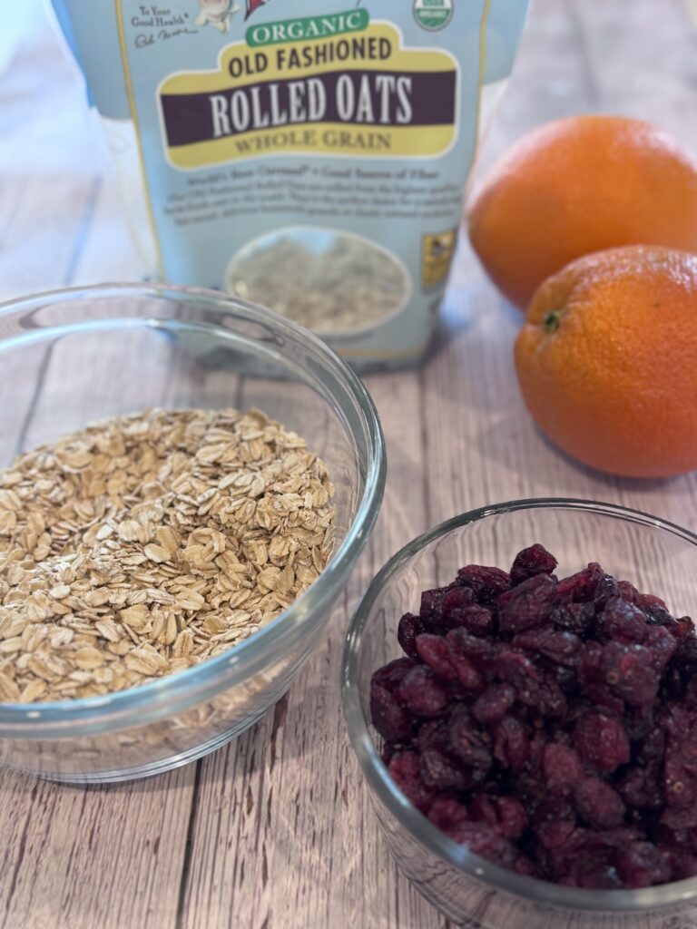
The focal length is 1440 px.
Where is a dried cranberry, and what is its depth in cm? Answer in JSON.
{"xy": [486, 843], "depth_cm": 34.3}
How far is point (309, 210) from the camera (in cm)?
48.3
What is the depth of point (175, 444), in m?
0.448
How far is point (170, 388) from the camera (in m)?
0.512
